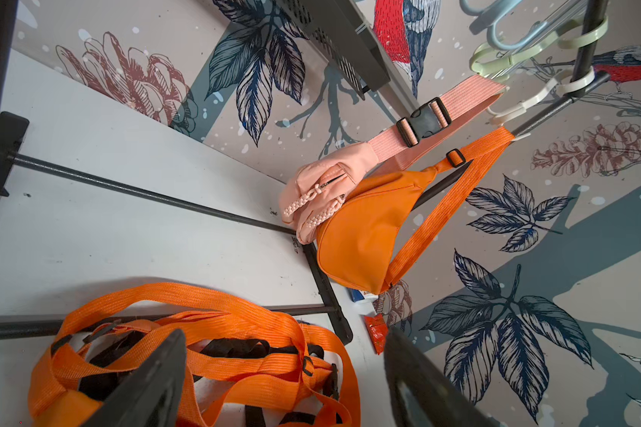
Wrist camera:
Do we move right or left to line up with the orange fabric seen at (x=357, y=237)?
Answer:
From what I can see, right.
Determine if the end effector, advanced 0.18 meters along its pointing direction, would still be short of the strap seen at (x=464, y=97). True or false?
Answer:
true
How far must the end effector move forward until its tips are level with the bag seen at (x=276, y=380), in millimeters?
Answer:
144 millimeters or so.
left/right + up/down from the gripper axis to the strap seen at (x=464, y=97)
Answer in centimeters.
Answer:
The alignment correction needed for the strap seen at (x=464, y=97) in the gripper's own frame is 25.9 centimeters to the right and 3.7 centimeters up.
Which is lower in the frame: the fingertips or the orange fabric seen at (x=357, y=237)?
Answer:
In the frame, the fingertips appear lower than the orange fabric seen at (x=357, y=237).
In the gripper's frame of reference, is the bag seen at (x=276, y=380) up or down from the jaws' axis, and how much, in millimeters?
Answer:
For the arm to point straight at the bag seen at (x=276, y=380), its up/down shift in the gripper's own frame is 285 millimeters down.
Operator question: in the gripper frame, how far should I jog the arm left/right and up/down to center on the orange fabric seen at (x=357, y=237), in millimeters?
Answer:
Shift 142 millimeters to the right and 203 millimeters down.
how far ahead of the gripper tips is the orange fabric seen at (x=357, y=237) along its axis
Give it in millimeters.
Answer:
About 340 millimeters along the axis.
